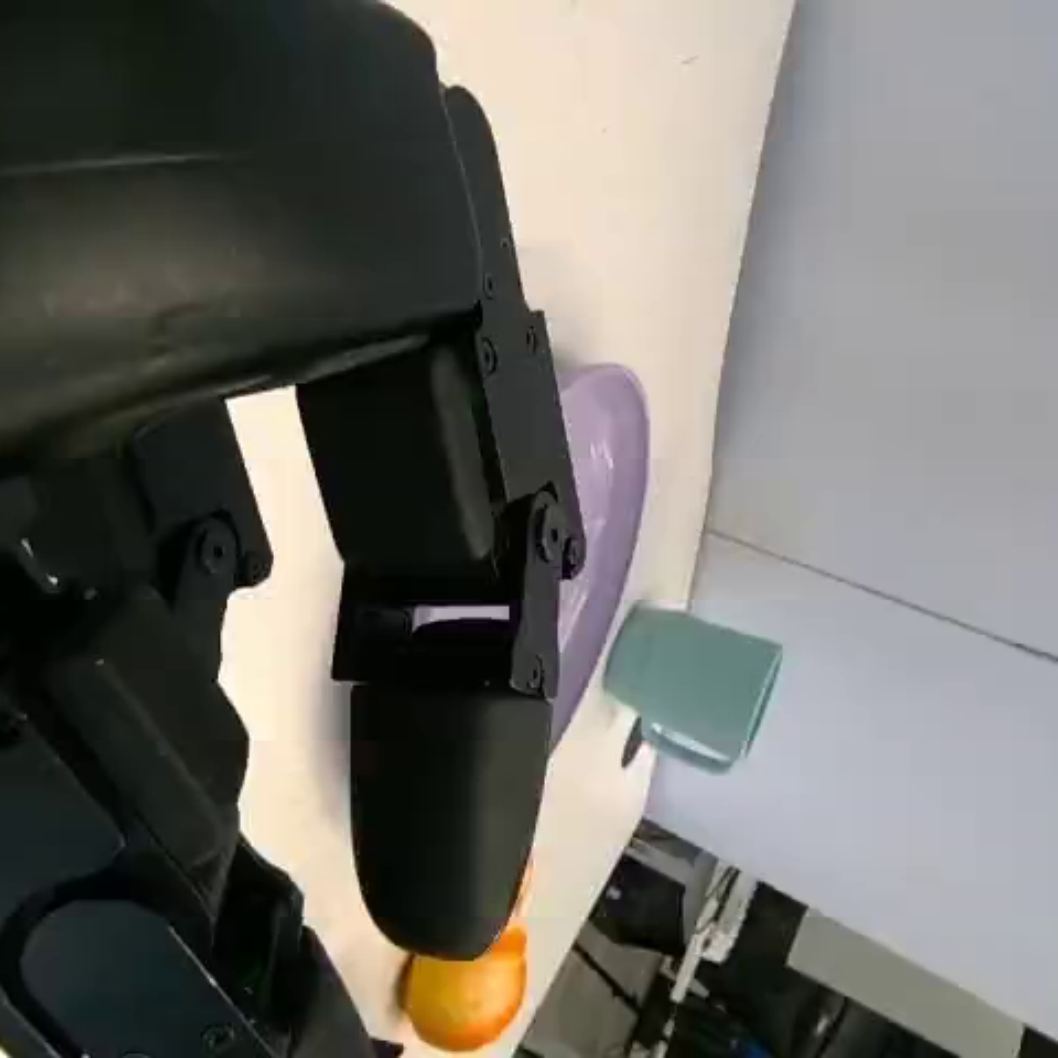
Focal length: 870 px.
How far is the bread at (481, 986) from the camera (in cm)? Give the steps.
Physical span ≈ 6.1 cm
Edge pixels: (406, 1017), (526, 968)
Span in the image = √((526 - 406)² + (1017 - 968)²) = 130 px
Depth = focal length × physical span / span in the image = 870 × 6.1 / 130 = 40.8 cm
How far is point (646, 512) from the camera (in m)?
0.53
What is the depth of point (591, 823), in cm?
69.0
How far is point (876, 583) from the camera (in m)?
0.61
